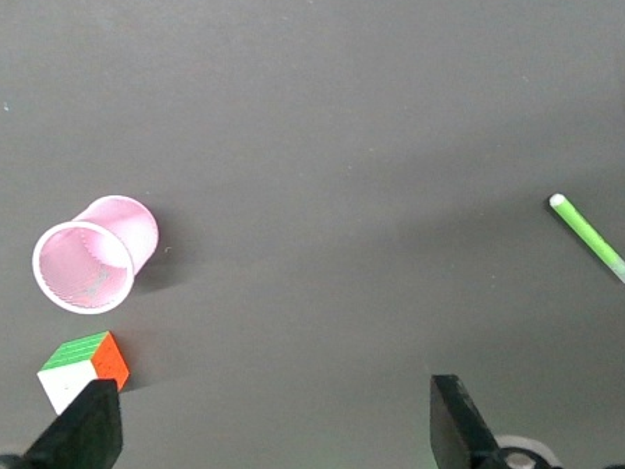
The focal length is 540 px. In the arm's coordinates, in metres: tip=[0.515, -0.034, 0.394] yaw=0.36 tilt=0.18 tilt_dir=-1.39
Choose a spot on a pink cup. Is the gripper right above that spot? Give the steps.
Pink cup: at (88, 258)
Spot straight below the gripper: (313, 166)
Error right in the picture ≈ -0.229 m
Error up in the picture ≈ -0.087 m
Picture right, in the arm's axes = (cos(yaw), sin(yaw)) = (cos(0.36), sin(0.36)) = (0.936, 0.352)
Picture up, in the arm's axes = (-sin(yaw), cos(yaw)) = (-0.352, 0.936)
Move = error right * picture right + error up * picture up = -0.229 * (0.936, 0.352) + (-0.087) * (-0.352, 0.936) = (-0.184, -0.162) m
Goal = tip + move = (0.515, -0.034) + (-0.184, -0.162) = (0.331, -0.196) m
Distance to move = sqrt((-0.184)^2 + (-0.162)^2) = 0.245 m
Lined up (within 0.02 m)? 0.245 >= 0.02, so no
